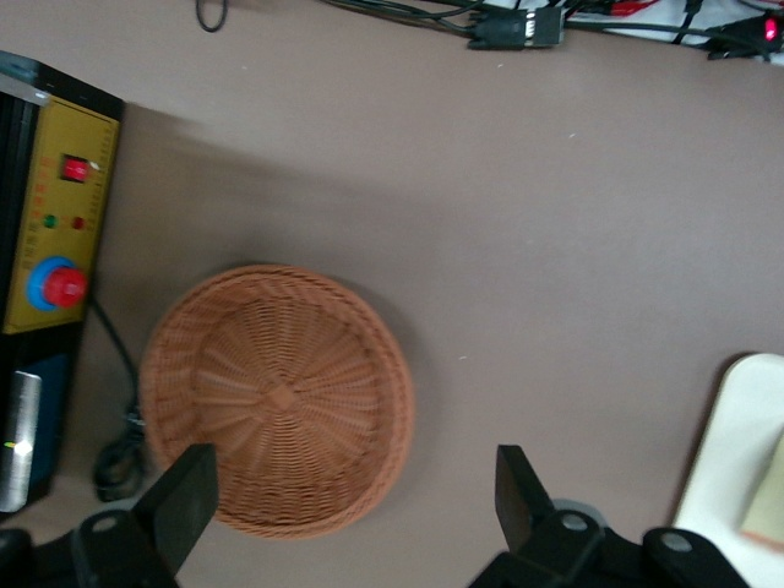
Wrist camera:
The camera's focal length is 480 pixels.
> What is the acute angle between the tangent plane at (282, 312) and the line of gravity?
88 deg
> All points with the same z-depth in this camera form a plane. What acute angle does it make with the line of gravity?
81 deg
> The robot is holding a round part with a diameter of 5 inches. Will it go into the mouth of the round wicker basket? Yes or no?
yes
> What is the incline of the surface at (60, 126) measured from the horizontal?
87 deg
